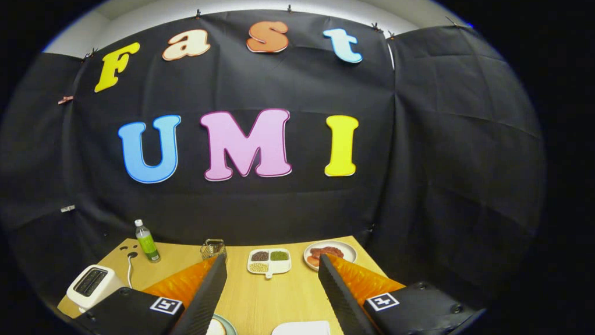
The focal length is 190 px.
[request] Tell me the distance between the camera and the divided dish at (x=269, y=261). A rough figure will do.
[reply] About 61 centimetres.
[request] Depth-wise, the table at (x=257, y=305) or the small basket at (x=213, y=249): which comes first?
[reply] The table.
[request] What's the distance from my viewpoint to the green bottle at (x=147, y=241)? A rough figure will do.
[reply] About 50 centimetres.
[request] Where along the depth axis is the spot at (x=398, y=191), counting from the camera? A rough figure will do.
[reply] About 84 centimetres.
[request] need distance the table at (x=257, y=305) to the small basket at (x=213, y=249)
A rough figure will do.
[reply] About 29 centimetres.
